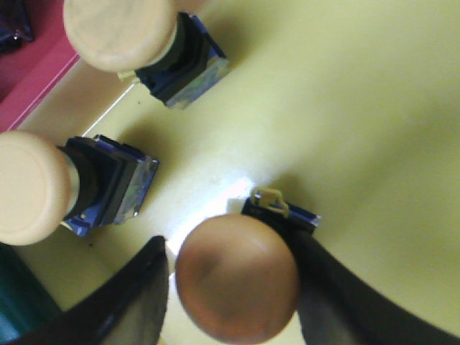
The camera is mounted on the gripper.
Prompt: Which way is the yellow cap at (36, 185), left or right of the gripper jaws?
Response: left

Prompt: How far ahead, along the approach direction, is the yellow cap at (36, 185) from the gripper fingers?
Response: 0.009 m

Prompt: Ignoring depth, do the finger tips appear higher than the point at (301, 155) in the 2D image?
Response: no

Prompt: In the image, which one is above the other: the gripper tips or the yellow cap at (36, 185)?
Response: the yellow cap at (36, 185)

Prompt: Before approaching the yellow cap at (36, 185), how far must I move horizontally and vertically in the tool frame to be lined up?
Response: left 0.066 m, up 0.023 m

